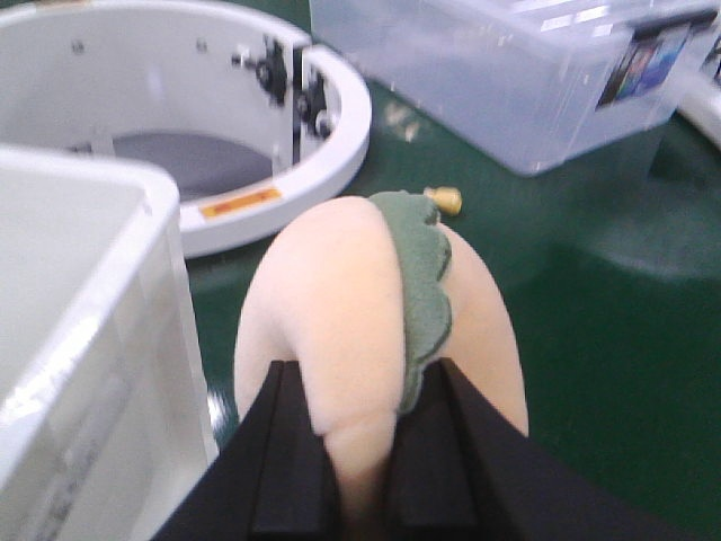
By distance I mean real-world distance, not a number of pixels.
* **the spot at [250, 219] / the spot at [60, 349] distance:** 14 in
* **the spot at [668, 151] / the spot at [372, 281] distance:** 31 in
* **the spot at [220, 168] / the spot at [86, 397] distance:** 32 in
* **depth offset the spot at [250, 219] relative to the spot at [372, 281]:** 17 in
* **farther from camera (the spot at [692, 118] vs the spot at [86, 397]):** the spot at [692, 118]
* **depth separation the spot at [60, 349] to the spot at [220, 168]:** 31 in
